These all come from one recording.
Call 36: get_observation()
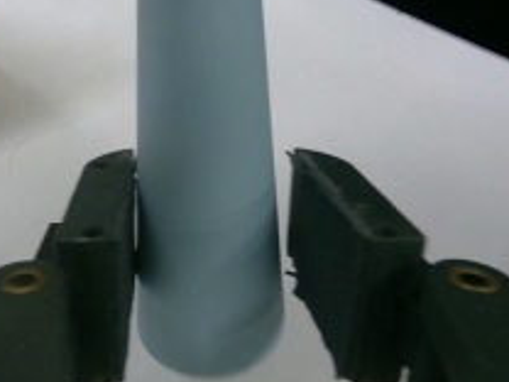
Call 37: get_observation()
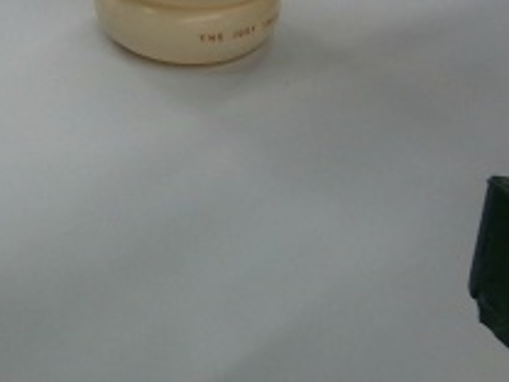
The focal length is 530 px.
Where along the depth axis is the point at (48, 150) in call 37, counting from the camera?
22.0cm
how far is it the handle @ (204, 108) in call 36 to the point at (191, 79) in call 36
0.5cm
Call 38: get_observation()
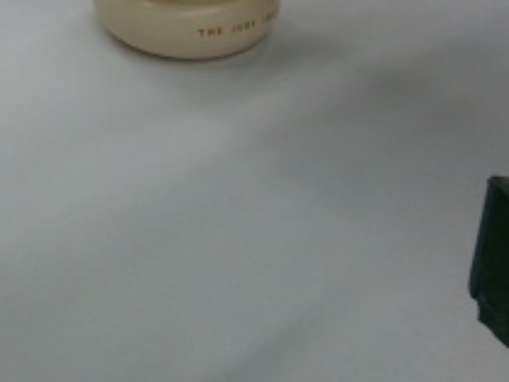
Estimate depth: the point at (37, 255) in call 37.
18.2cm
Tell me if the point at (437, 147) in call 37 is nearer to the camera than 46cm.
yes
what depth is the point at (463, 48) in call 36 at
43.0cm
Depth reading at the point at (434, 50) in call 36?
40.9cm
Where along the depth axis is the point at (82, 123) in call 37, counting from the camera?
23.5cm
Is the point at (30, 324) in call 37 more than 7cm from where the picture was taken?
yes
